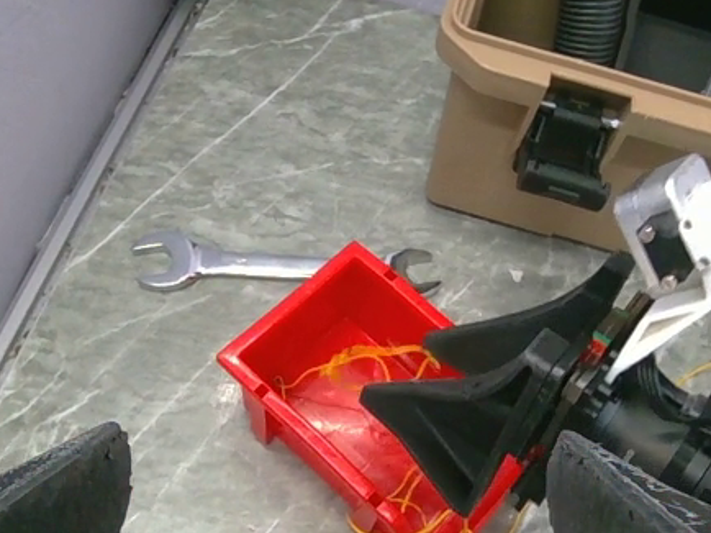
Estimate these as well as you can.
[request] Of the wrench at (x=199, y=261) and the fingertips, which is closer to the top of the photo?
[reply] The wrench at (x=199, y=261)
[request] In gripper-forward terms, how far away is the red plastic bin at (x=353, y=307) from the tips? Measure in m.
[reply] 0.260 meters
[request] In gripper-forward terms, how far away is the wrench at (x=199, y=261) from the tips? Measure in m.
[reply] 0.298 meters
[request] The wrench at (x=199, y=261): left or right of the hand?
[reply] Left
